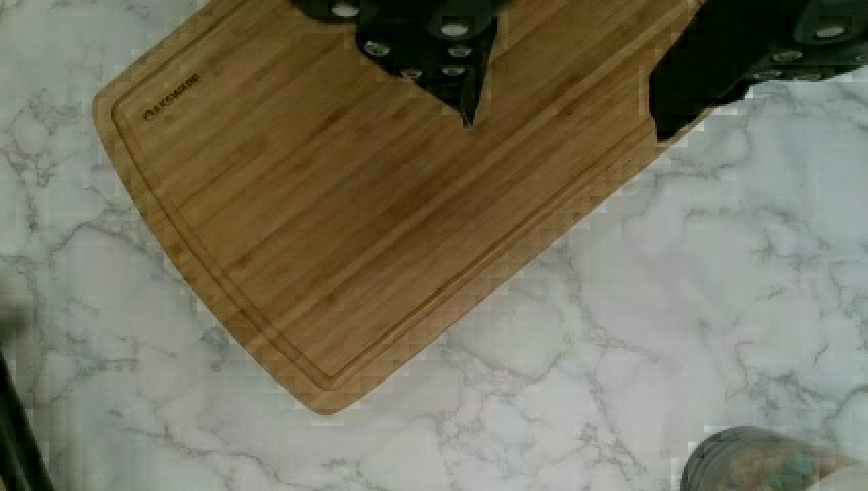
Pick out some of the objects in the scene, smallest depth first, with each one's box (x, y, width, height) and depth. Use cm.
- black plastic object: [0, 356, 53, 135], 35.9 cm
- glass jar: [680, 426, 178, 65], 38.9 cm
- wooden cutting board: [94, 0, 602, 413], 44.1 cm

